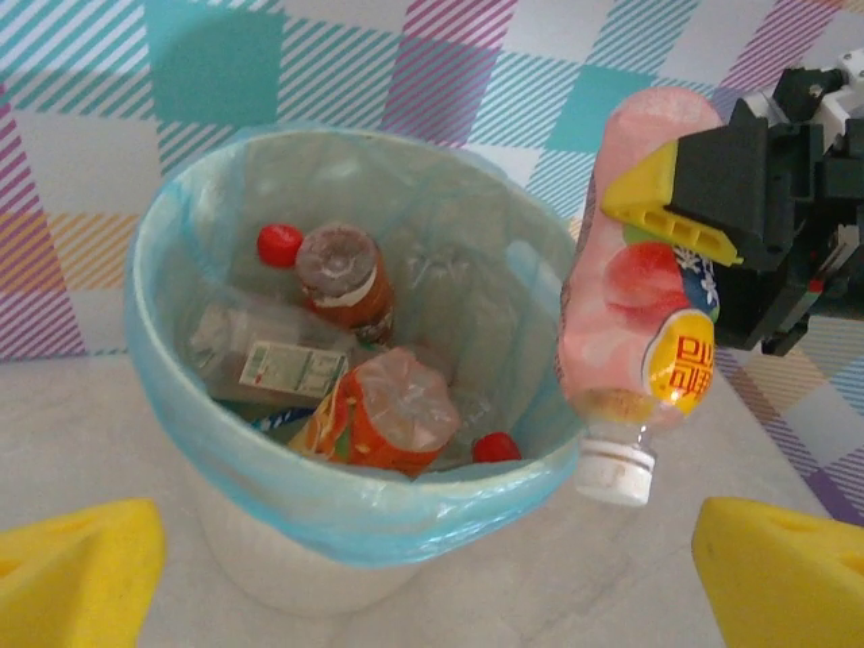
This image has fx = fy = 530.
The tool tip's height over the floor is 15.7 in.
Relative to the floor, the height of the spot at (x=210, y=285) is 9.2 in.
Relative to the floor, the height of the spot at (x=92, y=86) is 10.8 in.
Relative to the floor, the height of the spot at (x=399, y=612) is 0.0 in.
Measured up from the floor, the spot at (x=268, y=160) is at 11.2 in.
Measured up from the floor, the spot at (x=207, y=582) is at 0.0 in.
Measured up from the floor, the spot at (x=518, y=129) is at 10.7 in.
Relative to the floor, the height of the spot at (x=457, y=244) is 9.3 in.
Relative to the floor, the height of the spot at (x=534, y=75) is 12.7 in.
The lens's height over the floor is 19.2 in.
